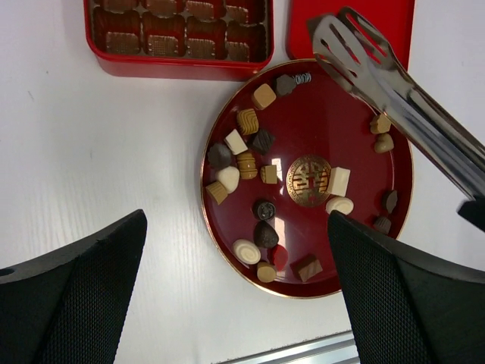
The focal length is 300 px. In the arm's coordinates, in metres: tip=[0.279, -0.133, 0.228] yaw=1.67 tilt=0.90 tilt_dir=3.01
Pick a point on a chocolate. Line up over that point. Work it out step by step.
Chocolate: at (267, 238)
Going straight down, the gripper lands at: (187, 196)
Gap right in the image: about 0.095 m
Gap up in the image: about -0.053 m
Image right, in the arm's axes = (cos(yaw), sin(yaw)) = (cos(1.67), sin(1.67)) = (-0.099, 0.995)
Image up, in the arm's axes = (-sin(yaw), cos(yaw)) = (-0.995, -0.099)
Move = gap right * image right + gap up * image up = 0.095 * (-0.099, 0.995) + (-0.053) * (-0.995, -0.099) = (0.043, 0.100) m
Target = tip + move = (0.279, -0.133) + (0.043, 0.100) = (0.322, -0.033) m
Length of the move = sqrt(0.043^2 + 0.100^2) = 0.109 m
Lined up to begin with (within 0.02 m)? 0.109 >= 0.02, so no
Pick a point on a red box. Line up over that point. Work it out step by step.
Red box: at (140, 64)
Going straight down, the gripper lands at: (187, 196)
Gap right in the image: about -0.051 m
Gap up in the image: about 0.132 m
Image right, in the arm's axes = (cos(yaw), sin(yaw)) = (cos(1.67), sin(1.67)) = (-0.099, 0.995)
Image up, in the arm's axes = (-sin(yaw), cos(yaw)) = (-0.995, -0.099)
Move = gap right * image right + gap up * image up = -0.051 * (-0.099, 0.995) + 0.132 * (-0.995, -0.099) = (-0.126, -0.064) m
Target = tip + move = (0.279, -0.133) + (-0.126, -0.064) = (0.153, -0.197) m
Length of the move = sqrt((-0.126)^2 + (-0.064)^2) = 0.141 m
Lined up to begin with (within 0.02 m)? 0.141 >= 0.02, so no
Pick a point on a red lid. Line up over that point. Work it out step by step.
Red lid: at (391, 17)
Going straight down, the gripper lands at: (187, 196)
Gap right in the image: about 0.286 m
Gap up in the image: about 0.253 m
Image right, in the arm's axes = (cos(yaw), sin(yaw)) = (cos(1.67), sin(1.67)) = (-0.099, 0.995)
Image up, in the arm's axes = (-sin(yaw), cos(yaw)) = (-0.995, -0.099)
Move = gap right * image right + gap up * image up = 0.286 * (-0.099, 0.995) + 0.253 * (-0.995, -0.099) = (-0.280, 0.260) m
Target = tip + move = (0.279, -0.133) + (-0.280, 0.260) = (-0.001, 0.127) m
Length of the move = sqrt((-0.280)^2 + 0.260^2) = 0.382 m
Lined up to begin with (within 0.02 m)? 0.382 >= 0.02, so no
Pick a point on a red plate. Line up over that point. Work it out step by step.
Red plate: at (317, 121)
Going straight down, the gripper lands at: (187, 196)
Gap right in the image: about 0.171 m
Gap up in the image: about 0.098 m
Image right, in the arm's axes = (cos(yaw), sin(yaw)) = (cos(1.67), sin(1.67)) = (-0.099, 0.995)
Image up, in the arm's axes = (-sin(yaw), cos(yaw)) = (-0.995, -0.099)
Move = gap right * image right + gap up * image up = 0.171 * (-0.099, 0.995) + 0.098 * (-0.995, -0.099) = (-0.114, 0.160) m
Target = tip + move = (0.279, -0.133) + (-0.114, 0.160) = (0.165, 0.027) m
Length of the move = sqrt((-0.114)^2 + 0.160^2) = 0.196 m
Lined up to begin with (within 0.02 m)? 0.196 >= 0.02, so no
